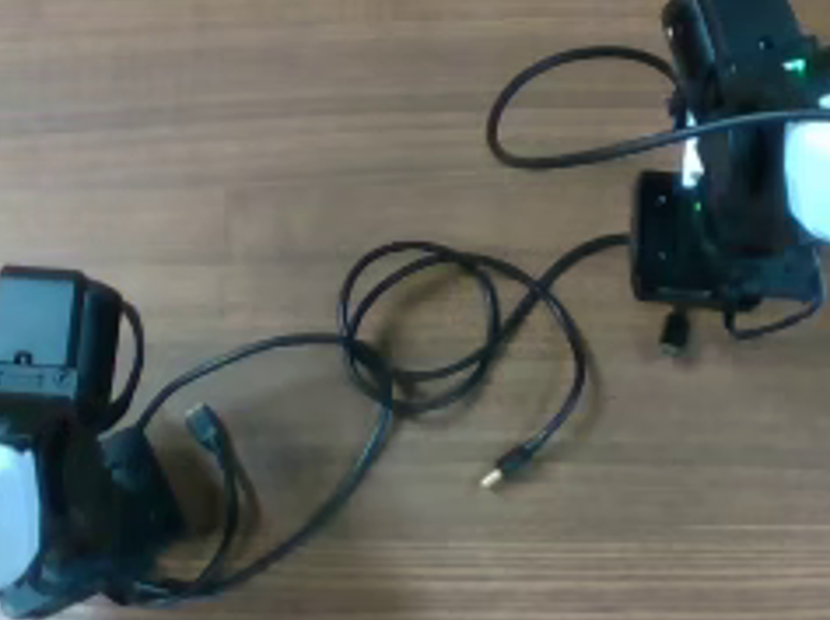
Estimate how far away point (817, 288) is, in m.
0.862
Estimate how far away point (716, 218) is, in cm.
81.4
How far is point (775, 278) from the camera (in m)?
0.860
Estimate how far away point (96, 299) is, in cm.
74.1
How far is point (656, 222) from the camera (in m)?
0.859
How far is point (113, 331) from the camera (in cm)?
75.1
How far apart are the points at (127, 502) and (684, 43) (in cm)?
36.1
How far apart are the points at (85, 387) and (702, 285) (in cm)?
33.0
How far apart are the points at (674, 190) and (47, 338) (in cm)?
34.8
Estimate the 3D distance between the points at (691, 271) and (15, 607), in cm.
39.2
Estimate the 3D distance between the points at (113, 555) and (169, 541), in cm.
2.9
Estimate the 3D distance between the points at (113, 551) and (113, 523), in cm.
2.7
